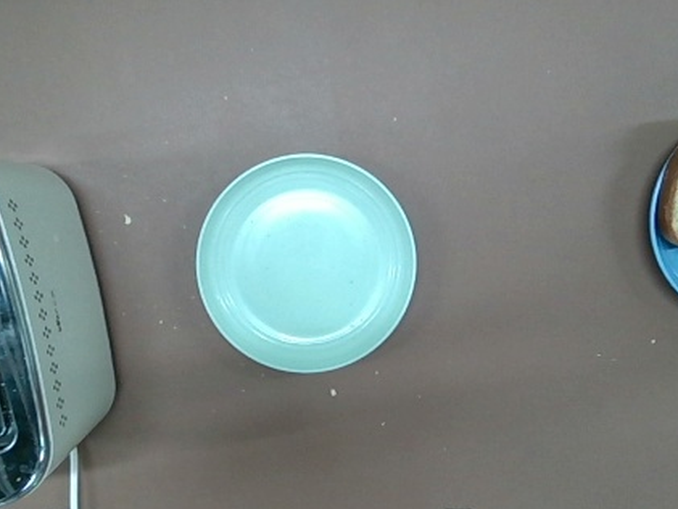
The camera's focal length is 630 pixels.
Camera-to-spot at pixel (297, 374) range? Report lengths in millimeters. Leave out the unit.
596
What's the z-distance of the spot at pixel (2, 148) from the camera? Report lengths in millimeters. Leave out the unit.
563
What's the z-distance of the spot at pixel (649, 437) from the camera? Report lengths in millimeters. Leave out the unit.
623
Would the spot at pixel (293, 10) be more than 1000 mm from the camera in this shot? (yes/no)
no
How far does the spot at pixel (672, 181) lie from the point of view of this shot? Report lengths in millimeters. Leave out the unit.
572
